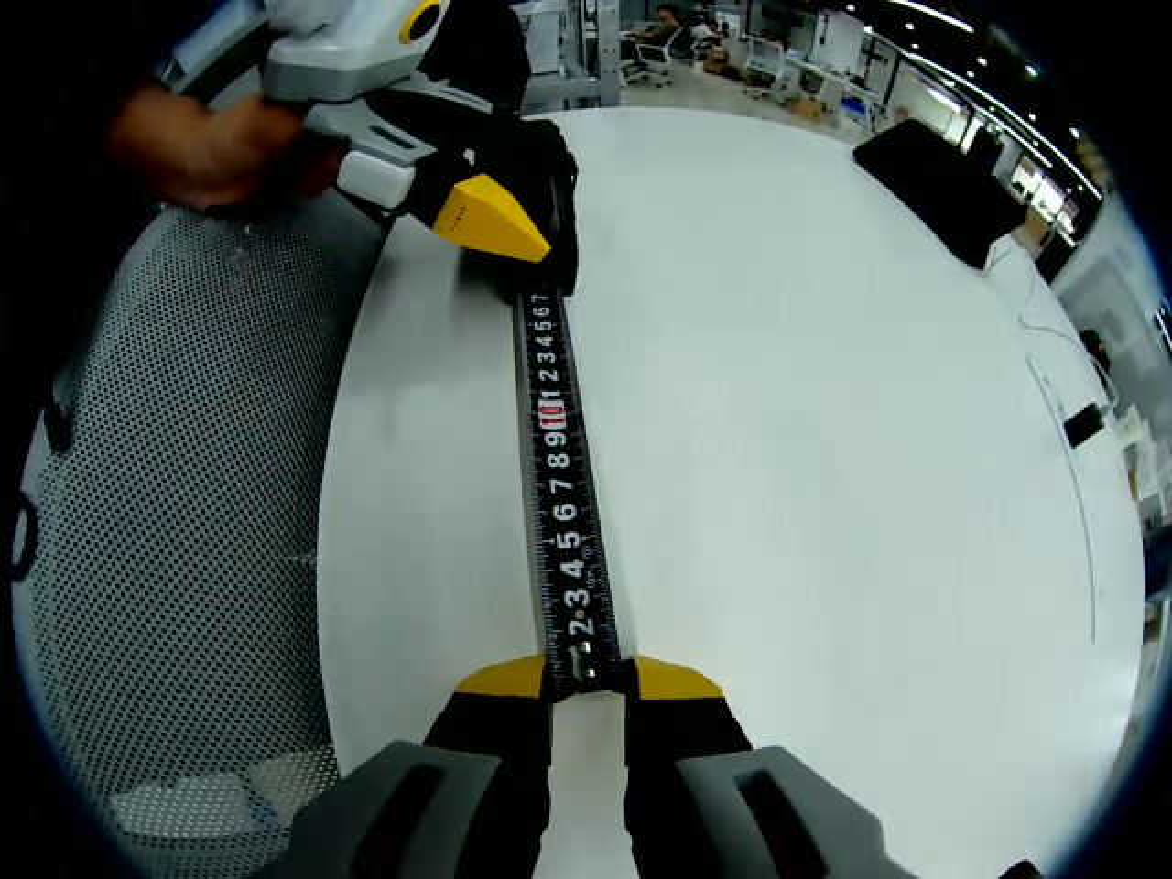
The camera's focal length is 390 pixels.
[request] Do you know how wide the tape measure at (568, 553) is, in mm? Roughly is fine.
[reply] about 21 mm
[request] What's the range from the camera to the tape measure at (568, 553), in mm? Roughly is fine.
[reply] about 119 mm
